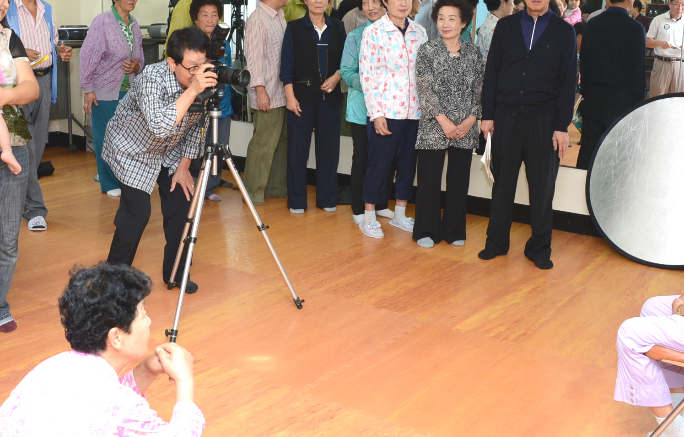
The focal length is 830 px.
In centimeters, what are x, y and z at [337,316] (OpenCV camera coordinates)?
(-2, 45, 386)

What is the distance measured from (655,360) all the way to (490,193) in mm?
3157

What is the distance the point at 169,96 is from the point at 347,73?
6.49 ft

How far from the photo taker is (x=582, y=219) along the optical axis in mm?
5404

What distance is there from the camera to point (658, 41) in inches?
196

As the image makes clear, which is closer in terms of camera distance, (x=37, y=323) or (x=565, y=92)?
(x=37, y=323)

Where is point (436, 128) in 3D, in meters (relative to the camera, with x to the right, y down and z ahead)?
(0.56, -0.53, 4.93)

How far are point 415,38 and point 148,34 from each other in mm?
3037

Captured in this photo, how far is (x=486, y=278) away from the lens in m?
4.53

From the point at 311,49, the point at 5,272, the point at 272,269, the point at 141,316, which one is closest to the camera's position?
the point at 141,316

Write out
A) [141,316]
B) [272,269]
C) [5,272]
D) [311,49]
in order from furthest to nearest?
1. [311,49]
2. [272,269]
3. [5,272]
4. [141,316]

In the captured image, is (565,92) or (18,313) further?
(565,92)

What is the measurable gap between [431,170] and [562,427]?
233 centimetres

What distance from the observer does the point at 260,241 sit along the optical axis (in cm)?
500

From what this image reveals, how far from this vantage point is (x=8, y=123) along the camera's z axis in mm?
3331

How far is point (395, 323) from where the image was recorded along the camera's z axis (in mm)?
3806

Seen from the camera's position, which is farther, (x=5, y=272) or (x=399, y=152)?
(x=399, y=152)

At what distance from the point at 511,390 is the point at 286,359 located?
0.89 metres

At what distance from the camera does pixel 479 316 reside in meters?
3.95

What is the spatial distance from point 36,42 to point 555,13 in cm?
315

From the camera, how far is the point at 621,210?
5.00 metres

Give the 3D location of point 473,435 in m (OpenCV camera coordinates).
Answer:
(0.44, 0.73, 2.82)

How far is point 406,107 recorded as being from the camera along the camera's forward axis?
16.7 ft
